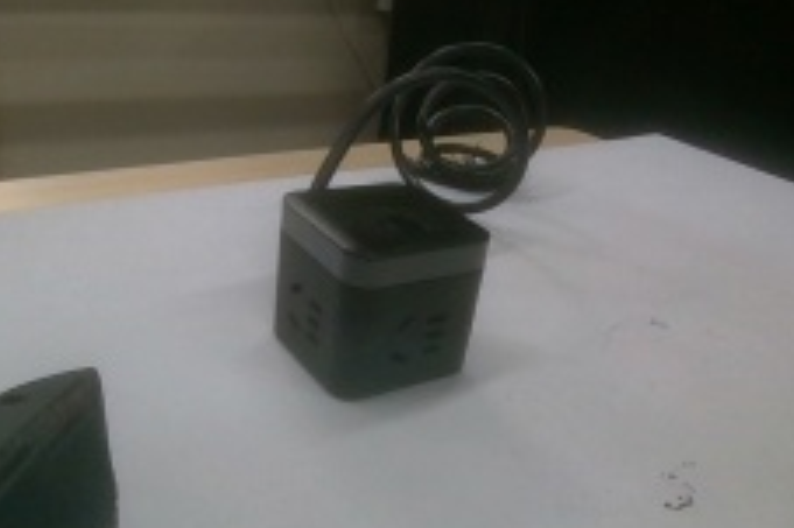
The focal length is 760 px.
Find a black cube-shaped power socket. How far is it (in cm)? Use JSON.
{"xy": [383, 260], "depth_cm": 24.4}
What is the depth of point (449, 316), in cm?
27.3
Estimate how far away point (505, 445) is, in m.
0.256
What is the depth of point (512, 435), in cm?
26.2
